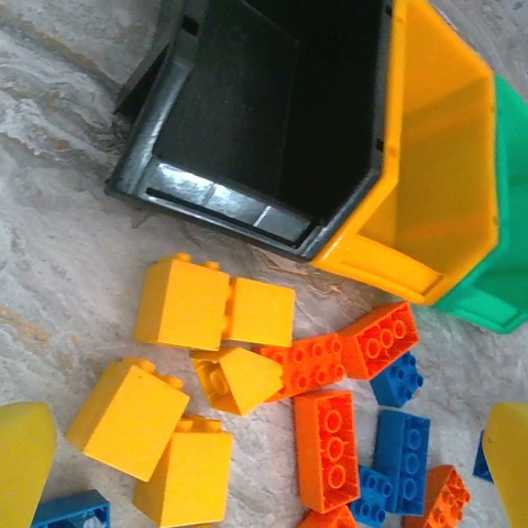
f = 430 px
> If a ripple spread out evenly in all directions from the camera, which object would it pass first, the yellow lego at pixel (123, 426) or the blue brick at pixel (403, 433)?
the yellow lego
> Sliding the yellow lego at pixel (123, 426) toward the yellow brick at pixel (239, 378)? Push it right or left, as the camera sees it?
right
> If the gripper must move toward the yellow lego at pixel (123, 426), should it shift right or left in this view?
left
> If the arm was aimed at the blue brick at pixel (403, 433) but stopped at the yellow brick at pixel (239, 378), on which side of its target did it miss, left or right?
left
